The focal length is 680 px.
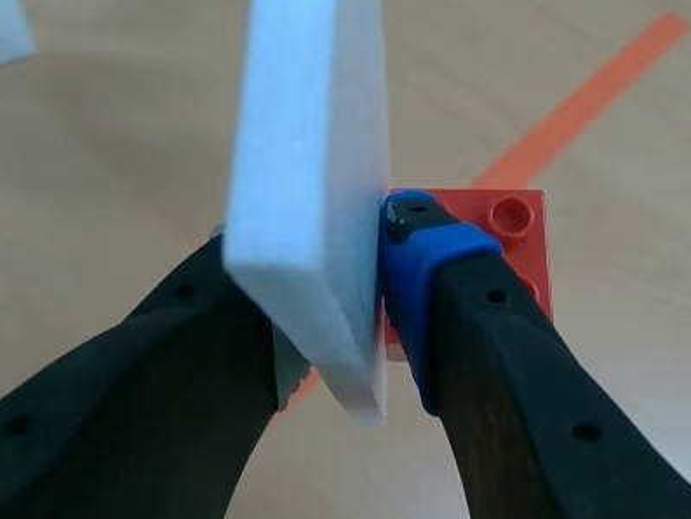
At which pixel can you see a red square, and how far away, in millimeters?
(531, 242), 125 millimeters

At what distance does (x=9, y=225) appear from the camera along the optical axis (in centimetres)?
29.9

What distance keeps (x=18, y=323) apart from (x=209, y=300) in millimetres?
214

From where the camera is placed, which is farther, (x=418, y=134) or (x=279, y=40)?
(x=418, y=134)

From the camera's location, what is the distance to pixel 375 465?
255 mm

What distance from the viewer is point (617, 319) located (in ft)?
0.97

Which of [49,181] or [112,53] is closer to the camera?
[49,181]

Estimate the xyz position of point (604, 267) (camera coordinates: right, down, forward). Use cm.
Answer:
(12.2, 0.4, 31.0)

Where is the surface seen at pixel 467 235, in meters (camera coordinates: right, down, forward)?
(0.018, -0.003, 0.099)

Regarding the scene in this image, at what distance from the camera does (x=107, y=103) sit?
0.34m

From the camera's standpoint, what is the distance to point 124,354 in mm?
77

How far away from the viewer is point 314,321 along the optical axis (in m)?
0.08

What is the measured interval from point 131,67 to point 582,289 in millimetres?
250

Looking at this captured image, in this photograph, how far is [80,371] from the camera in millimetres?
74

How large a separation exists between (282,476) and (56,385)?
0.623 ft

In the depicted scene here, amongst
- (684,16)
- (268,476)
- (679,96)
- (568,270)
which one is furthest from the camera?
(684,16)

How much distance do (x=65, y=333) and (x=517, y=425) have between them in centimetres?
24.2

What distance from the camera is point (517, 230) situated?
0.12 metres
